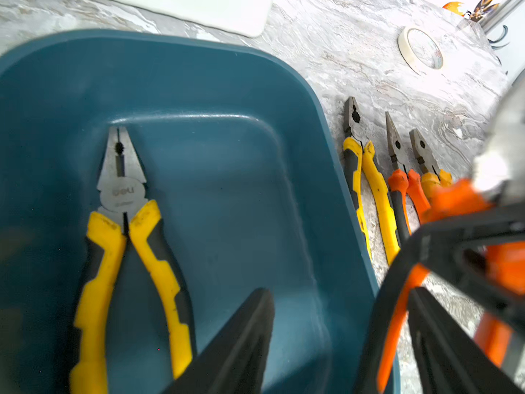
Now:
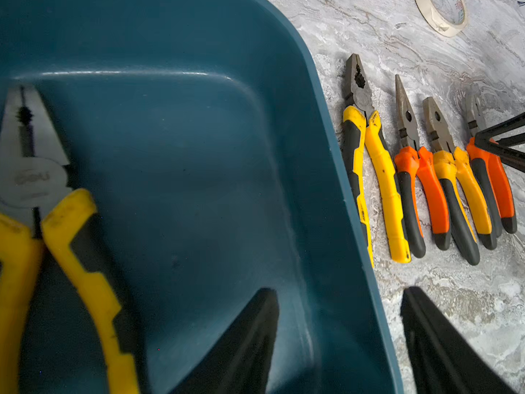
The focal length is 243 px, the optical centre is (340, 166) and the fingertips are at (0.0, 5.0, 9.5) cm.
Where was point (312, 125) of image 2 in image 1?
[320, 154]
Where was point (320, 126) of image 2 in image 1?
[327, 154]
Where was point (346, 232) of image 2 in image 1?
[350, 238]
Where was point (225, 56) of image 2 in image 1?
[253, 102]
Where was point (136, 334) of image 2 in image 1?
[189, 309]
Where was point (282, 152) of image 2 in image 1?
[295, 174]
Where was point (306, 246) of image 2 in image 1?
[316, 250]
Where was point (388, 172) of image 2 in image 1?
[382, 190]
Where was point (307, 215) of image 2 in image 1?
[317, 223]
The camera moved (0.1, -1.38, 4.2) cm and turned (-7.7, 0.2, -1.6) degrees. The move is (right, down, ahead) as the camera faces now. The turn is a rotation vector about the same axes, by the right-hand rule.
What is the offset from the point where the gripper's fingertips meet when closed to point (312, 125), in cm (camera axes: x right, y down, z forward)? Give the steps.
Match in image 1: (320, 154)
Lens distortion: small
Without the rotation = (320, 154) rotated by (7.7, -0.2, 1.6) degrees = (320, 120)
Disparity in x = 320 - 312 = 8 px, too small to triangulate
Depth by eye ≈ 13.4 cm
Right of the camera ≈ -1.6 cm
Down from the camera ≈ -2.1 cm
Offset = (right, down, depth) - fingertips = (-1.6, -2.1, 13.4) - (0.0, 5.0, 9.5) = (-1.6, -7.1, 3.9) cm
Between the fingers? no
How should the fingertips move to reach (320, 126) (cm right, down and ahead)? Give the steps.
Match in image 1: (327, 154)
Lens distortion: small
Without the rotation = (327, 154) rotated by (7.7, -0.2, 1.6) degrees = (327, 120)
Disparity in x = 327 - 320 = 7 px, too small to triangulate
Depth by eye ≈ 12.8 cm
Right of the camera = (x - centre x) · depth / focal length = (320 - 340) · 12.8 / 243 = -1.1 cm
Down from the camera = (y - centre y) · depth / focal length = (126 - 166) · 12.8 / 243 = -2.1 cm
Offset = (right, down, depth) - fingertips = (-1.1, -2.1, 12.8) - (0.0, 5.0, 9.5) = (-1.1, -7.1, 3.3) cm
Between the fingers? no
